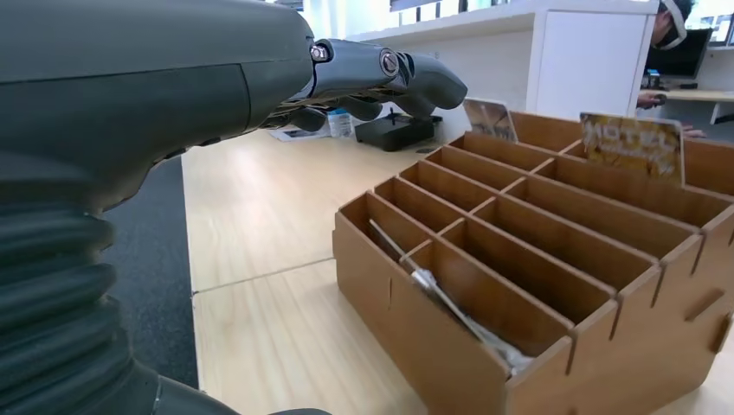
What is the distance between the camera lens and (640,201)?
0.207 metres

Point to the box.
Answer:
(537, 286)
